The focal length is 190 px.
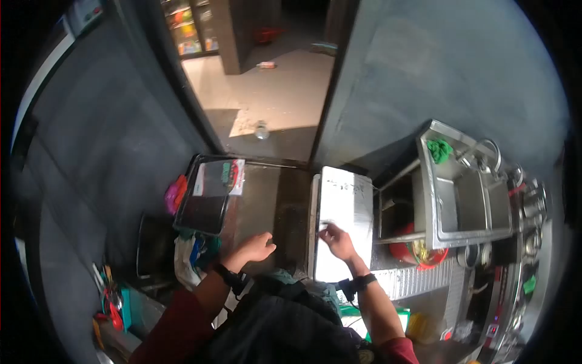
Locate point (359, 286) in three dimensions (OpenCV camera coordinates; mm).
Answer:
(162, 257, 390)

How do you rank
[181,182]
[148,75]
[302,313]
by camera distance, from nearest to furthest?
[302,313], [148,75], [181,182]

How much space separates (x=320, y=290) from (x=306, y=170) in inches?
39.35

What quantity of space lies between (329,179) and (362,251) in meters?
0.528

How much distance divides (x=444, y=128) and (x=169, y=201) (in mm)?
1767

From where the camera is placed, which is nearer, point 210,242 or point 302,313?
point 302,313

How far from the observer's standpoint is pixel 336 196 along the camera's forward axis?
44.10 inches

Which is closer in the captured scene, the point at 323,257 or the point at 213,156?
the point at 323,257

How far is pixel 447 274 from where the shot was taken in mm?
1272

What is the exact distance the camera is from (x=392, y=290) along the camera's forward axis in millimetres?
1260

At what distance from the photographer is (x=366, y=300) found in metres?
0.363

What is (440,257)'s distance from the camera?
3.377 ft

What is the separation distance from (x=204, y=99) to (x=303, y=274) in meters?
2.185

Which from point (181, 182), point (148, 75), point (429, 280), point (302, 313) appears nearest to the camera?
point (302, 313)

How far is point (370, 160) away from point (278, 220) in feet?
2.669

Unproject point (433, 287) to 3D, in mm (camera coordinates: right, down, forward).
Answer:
(1388, 1037, 1241)

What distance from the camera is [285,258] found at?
1.300m

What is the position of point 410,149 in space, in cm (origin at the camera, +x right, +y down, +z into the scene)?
(74.2, -21.1, 101.3)

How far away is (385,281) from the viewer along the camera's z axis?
1.292m

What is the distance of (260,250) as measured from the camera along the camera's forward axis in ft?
1.586

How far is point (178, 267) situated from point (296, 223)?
3.110 ft

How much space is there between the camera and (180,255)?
3.317 ft

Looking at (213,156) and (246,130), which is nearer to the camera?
(213,156)
